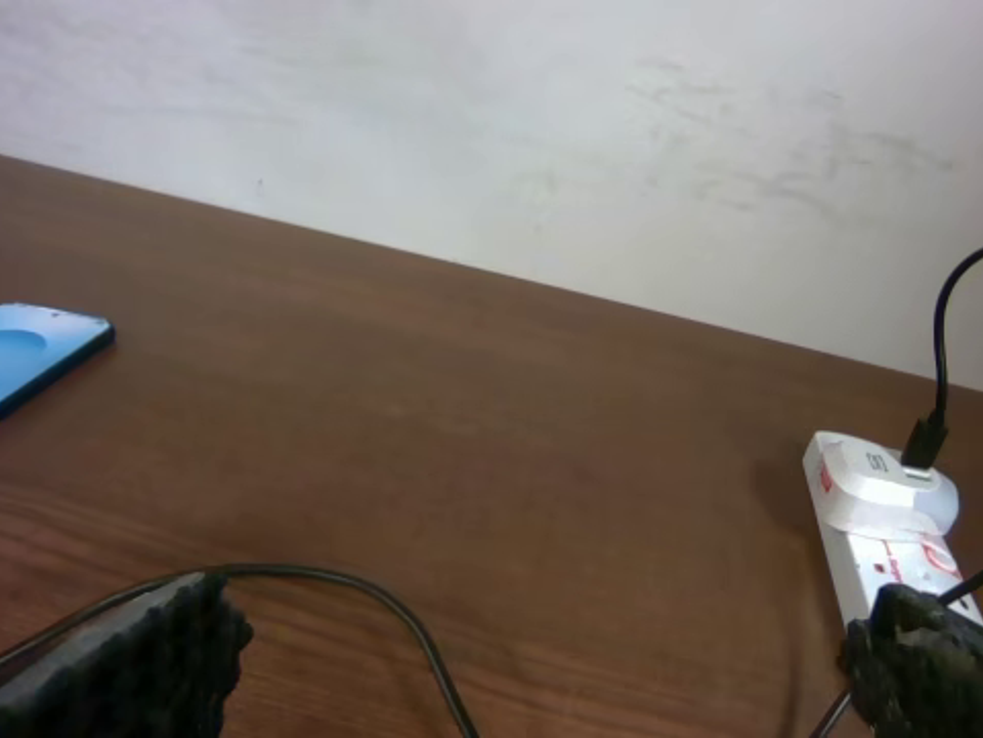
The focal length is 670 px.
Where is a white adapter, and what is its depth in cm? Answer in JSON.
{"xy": [883, 503], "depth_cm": 34.9}
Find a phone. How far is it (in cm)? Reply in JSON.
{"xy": [1, 355], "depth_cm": 36.9}
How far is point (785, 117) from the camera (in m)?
0.54
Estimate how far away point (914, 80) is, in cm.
50.9
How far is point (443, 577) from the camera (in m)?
0.31
